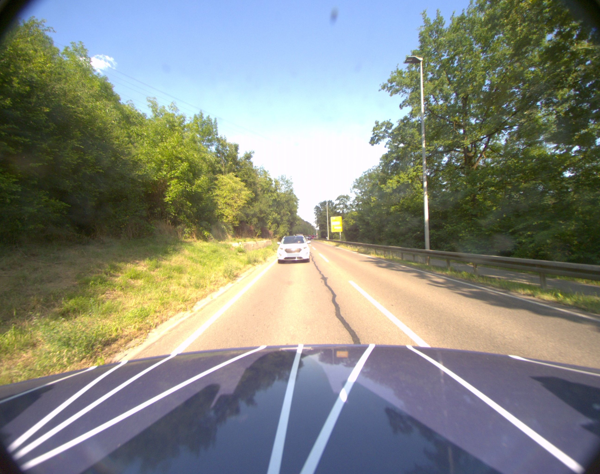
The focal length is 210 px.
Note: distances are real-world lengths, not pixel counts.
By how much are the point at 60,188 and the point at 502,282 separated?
13.9 meters

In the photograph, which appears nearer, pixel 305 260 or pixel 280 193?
pixel 305 260

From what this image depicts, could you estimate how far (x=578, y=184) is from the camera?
47.0ft

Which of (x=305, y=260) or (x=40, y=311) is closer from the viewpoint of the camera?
(x=40, y=311)

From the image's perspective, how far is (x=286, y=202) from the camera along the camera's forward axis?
50982mm

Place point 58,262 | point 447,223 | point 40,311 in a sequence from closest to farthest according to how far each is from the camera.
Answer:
point 40,311 → point 58,262 → point 447,223

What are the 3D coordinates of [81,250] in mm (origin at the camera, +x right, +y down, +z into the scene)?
(-7368, 364, 7075)

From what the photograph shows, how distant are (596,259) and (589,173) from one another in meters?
12.5

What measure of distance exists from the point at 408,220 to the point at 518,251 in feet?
30.9

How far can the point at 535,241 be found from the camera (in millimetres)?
8819

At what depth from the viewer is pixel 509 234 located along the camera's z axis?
959 centimetres

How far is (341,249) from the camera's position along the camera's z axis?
24.2m

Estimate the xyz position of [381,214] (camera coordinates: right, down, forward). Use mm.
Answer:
(8359, -2618, 21966)

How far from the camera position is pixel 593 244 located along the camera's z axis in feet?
22.5

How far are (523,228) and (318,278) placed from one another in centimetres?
926

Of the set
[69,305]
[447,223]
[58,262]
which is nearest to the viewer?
[69,305]

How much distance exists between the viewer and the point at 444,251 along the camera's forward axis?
13.9m

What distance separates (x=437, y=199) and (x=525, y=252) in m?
7.34

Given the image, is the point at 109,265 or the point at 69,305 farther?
the point at 109,265

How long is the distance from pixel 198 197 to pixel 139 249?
6144 mm

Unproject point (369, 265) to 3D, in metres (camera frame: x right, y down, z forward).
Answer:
(3.83, 1.47, 11.83)

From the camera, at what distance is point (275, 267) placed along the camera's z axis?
1176 cm

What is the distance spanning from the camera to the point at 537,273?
5.30 m
